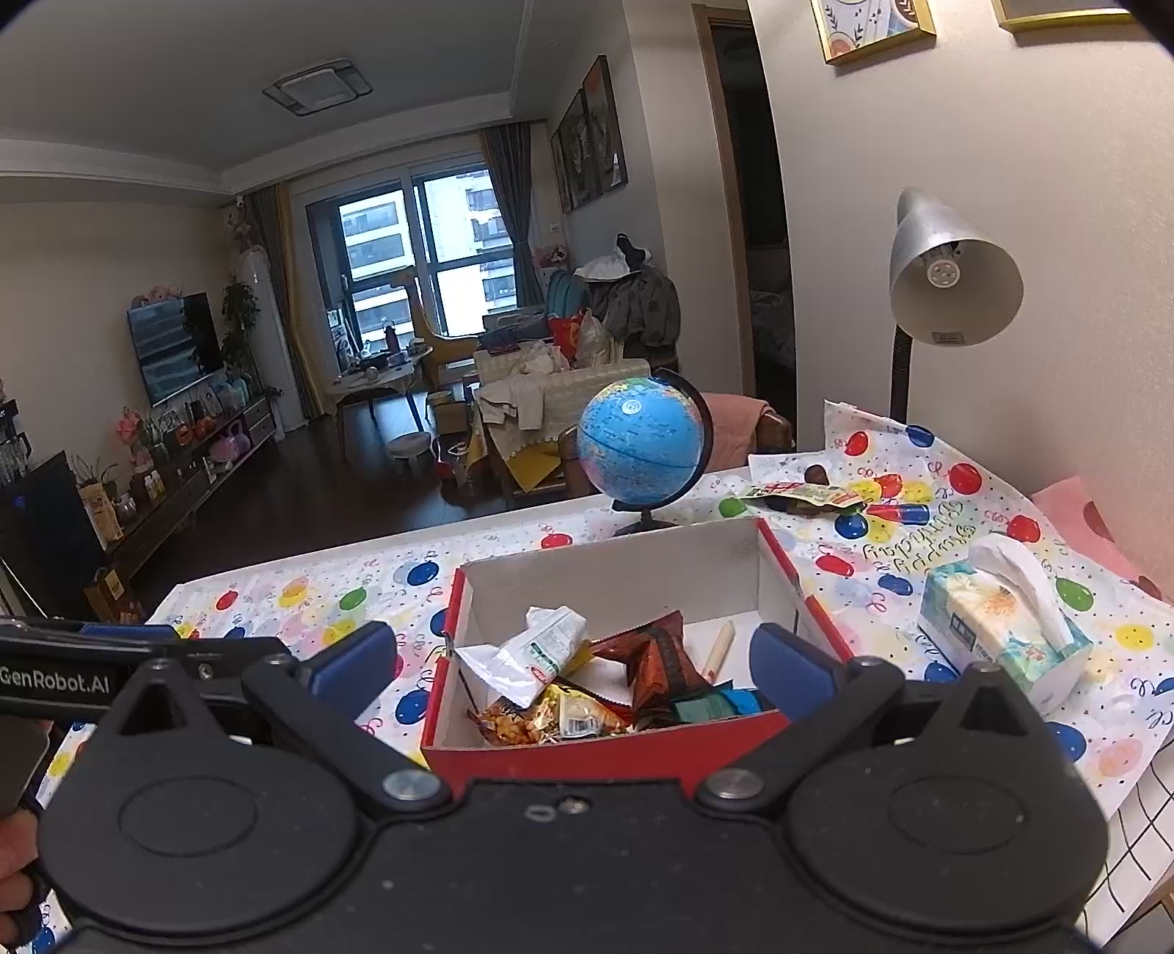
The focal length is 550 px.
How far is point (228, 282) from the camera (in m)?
3.828
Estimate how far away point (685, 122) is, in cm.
178.6
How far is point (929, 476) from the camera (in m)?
0.587
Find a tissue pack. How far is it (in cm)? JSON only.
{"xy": [976, 617], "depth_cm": 34.6}
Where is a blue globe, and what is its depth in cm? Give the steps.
Location: (642, 432)
Endpoints: (615, 499), (663, 383)
Size in pixels = √((663 − 615)² + (499 − 383)²) = 126 px
Physical size ≈ 13.1 cm
Depth = focal length × physical size / size in pixels = 550 × 13.1 / 126 = 57.2 cm
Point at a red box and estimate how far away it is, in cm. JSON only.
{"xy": [719, 571], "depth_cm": 49.5}
